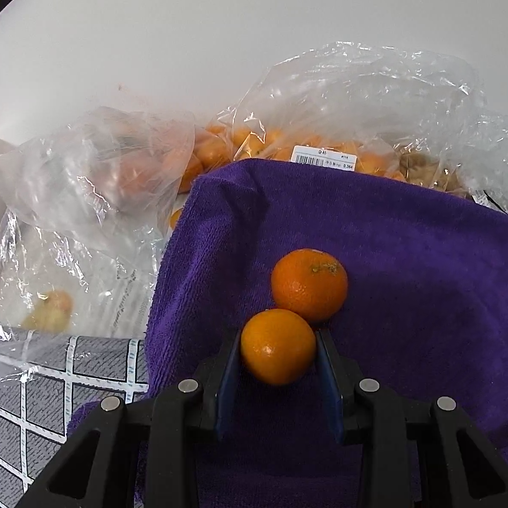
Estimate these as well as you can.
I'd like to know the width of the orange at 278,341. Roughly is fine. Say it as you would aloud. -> three centimetres
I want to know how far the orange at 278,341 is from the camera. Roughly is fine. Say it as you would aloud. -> ten centimetres
